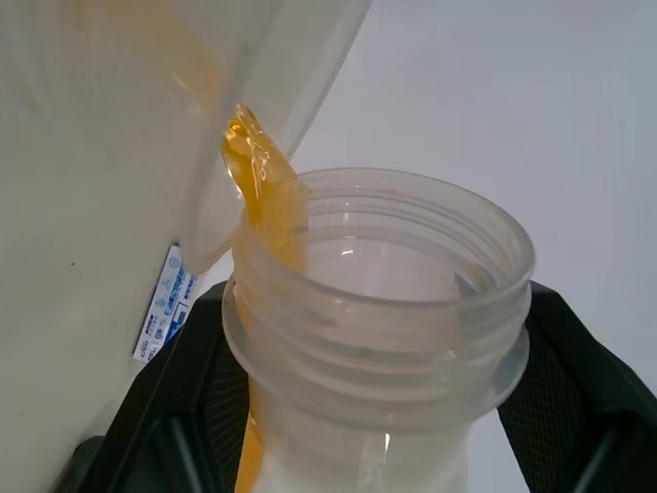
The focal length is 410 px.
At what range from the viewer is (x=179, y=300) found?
20.99 inches

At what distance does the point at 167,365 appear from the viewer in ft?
0.212

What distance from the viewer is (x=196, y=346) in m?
0.068

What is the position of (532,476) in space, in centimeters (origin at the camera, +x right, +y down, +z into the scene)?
(3.7, 4.1, 7.1)

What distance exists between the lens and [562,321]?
0.239 feet

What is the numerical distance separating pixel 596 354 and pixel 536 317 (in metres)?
0.011

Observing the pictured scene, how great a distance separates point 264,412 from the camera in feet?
0.240

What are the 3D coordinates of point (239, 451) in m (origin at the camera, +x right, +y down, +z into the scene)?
(-0.015, 0.038, 0.075)

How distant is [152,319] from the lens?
541 millimetres

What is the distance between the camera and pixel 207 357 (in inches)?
2.58

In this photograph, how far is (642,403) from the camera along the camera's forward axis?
0.062 metres

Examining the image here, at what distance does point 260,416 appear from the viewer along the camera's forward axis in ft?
0.249

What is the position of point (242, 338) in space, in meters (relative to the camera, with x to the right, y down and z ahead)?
(-0.013, 0.015, 0.068)
